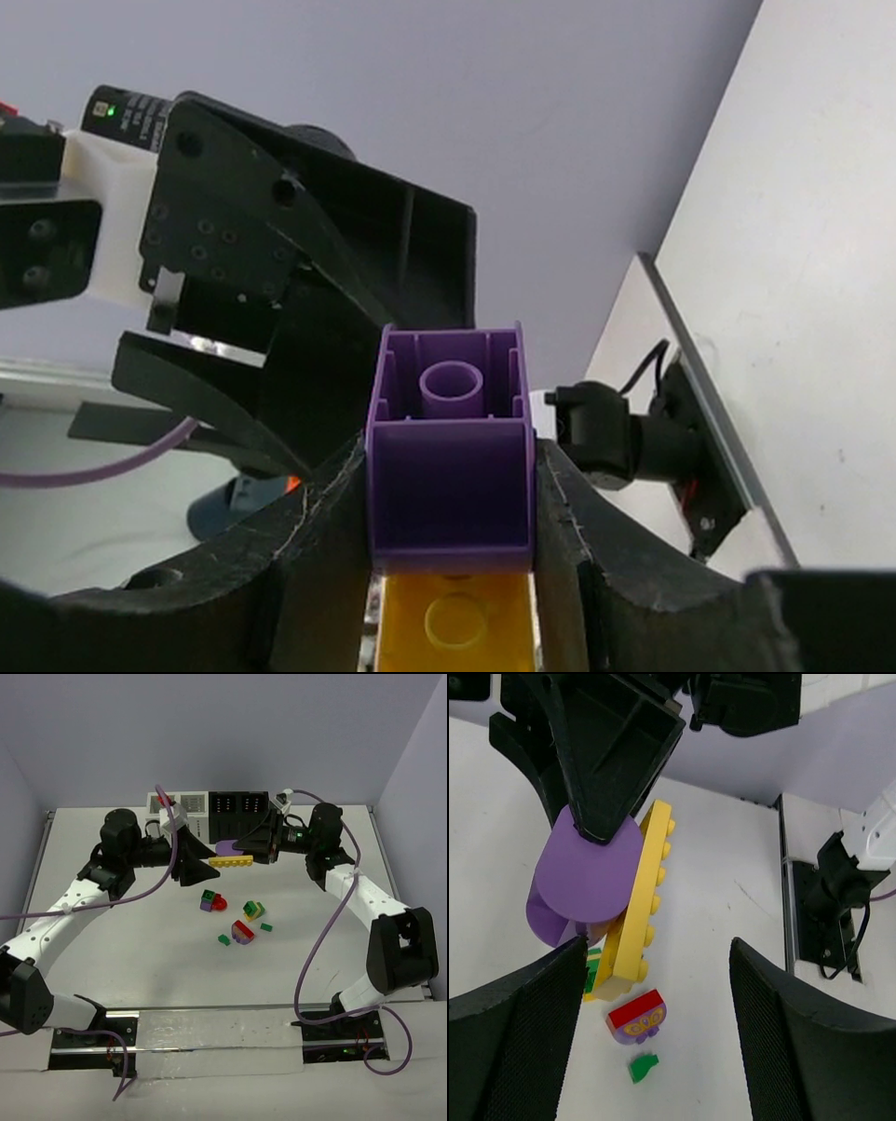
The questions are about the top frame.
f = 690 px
Prompt: Compute the depth difference, point 13,29 minus the long yellow brick at 451,645.
Response: ~0.566 m

Prompt: Can you measure the long yellow brick at 451,645 to point 816,407?
Response: ~0.440 m

Prompt: Tell me if the purple brick at 449,452 is farther away than point 816,407. Reply YES or NO.
Response: NO

Prompt: which is nearer, point 697,171 or point 184,317
Response: point 184,317

Prompt: Calculate the distance from point 697,171 to point 13,29.
Response: ~0.710 m

